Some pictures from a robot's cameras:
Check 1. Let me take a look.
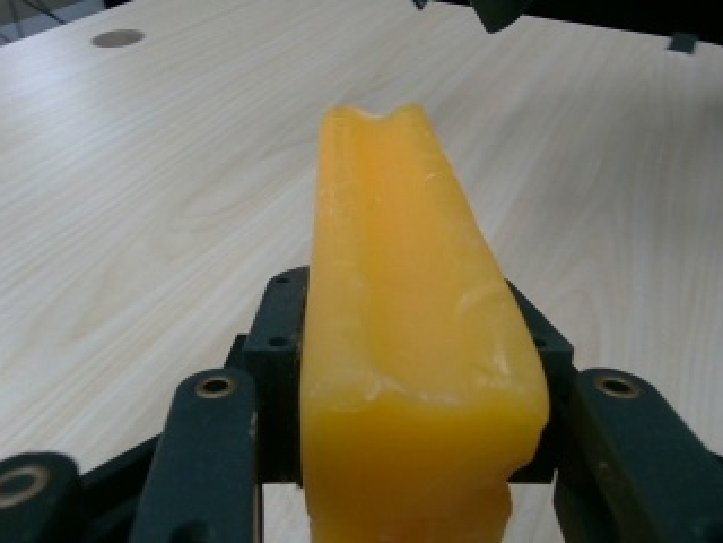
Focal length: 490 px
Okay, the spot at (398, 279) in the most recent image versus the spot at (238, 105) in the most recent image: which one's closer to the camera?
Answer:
The spot at (398, 279) in the most recent image
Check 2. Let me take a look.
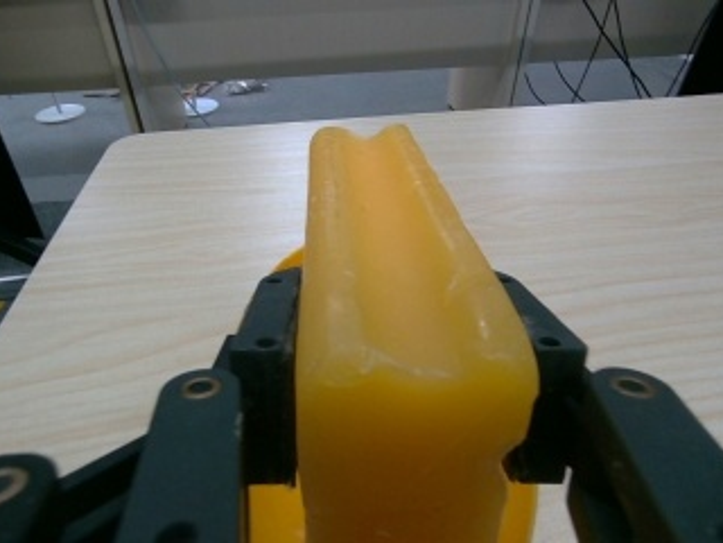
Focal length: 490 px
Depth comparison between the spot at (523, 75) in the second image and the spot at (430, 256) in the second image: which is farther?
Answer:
The spot at (523, 75) in the second image
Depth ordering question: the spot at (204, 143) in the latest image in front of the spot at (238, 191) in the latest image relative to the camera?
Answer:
No
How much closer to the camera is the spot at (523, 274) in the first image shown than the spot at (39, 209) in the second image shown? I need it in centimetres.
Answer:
117.4 centimeters
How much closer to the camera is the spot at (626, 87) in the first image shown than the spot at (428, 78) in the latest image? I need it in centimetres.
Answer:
192.3 centimeters
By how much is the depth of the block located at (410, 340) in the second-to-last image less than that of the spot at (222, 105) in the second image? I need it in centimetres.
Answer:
196.3 centimeters
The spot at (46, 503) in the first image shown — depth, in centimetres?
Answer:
5.2 centimeters
